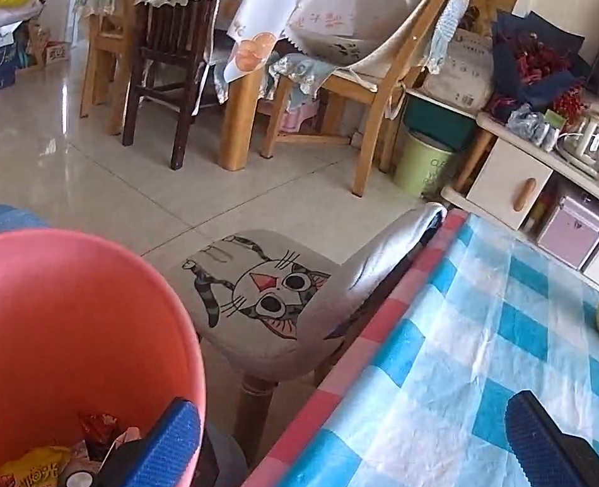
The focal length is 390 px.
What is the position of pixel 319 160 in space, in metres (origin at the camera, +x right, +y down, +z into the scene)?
(0.081, -0.362, 1.661)

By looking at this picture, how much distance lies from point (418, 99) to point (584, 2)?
2.938 ft

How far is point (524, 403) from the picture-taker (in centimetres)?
8.6

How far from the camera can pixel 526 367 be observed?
0.263 metres

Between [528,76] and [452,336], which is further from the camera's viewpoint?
[528,76]

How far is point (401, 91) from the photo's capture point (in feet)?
4.807

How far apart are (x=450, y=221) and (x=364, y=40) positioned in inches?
40.15

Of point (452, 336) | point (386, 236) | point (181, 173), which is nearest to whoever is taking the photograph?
point (452, 336)

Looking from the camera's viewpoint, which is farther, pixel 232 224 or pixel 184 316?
pixel 232 224

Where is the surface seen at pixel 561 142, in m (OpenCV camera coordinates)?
(0.971, -0.421, 1.192)

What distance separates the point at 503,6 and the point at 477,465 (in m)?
1.749

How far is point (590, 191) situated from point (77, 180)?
1833 mm

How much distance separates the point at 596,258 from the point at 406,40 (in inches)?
41.45

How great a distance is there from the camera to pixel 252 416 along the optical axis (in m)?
0.522

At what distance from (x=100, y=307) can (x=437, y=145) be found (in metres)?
1.483

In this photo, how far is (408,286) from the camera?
1.036 feet

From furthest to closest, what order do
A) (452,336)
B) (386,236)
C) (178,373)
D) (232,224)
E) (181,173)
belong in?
(181,173)
(232,224)
(386,236)
(452,336)
(178,373)

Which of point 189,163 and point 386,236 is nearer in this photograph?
point 386,236

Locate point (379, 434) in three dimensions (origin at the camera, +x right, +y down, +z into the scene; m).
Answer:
(0.043, 0.106, 0.193)

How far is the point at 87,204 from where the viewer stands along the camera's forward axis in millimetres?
1097

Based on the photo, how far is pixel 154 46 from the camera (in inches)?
47.10

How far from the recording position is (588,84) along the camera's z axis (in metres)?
1.145

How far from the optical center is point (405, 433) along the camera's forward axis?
198 mm
